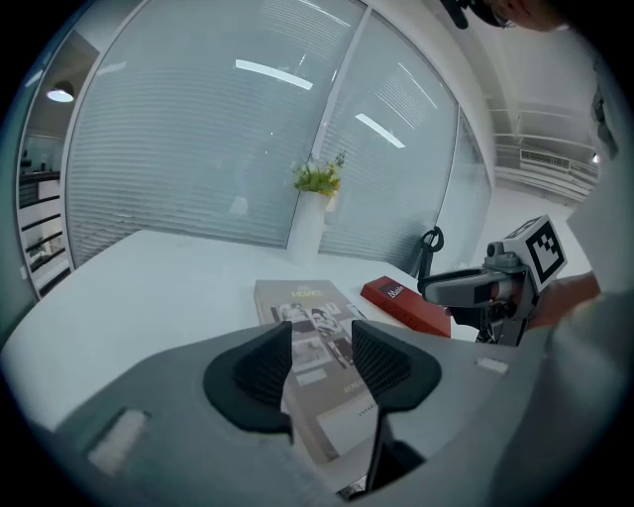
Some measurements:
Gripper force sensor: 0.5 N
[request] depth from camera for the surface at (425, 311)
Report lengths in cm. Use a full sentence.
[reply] From the viewpoint of this photo, the surface at (425, 311) is 33.7 centimetres away.
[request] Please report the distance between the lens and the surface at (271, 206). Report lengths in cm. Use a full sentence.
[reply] The distance from the camera to the surface at (271, 206) is 53.8 centimetres.
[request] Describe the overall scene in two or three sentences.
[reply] A white table stands in front of large glass panels with horizontal blinds behind them. On the table are a vase of greenery, a large greyish book or magazine and a smaller red item that looks like a book or box. At the right, a person's arm is next to a handheld device with a black-and-white square marker on it.
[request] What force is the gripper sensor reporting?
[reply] The gripper force sensor reads 0.5 N.
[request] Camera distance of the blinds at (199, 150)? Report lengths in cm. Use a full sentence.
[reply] The distance between the lens and the blinds at (199, 150) is 36.5 centimetres.
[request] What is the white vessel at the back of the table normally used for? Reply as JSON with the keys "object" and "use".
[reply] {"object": "vase", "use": "holding flowers or plants for decoration"}
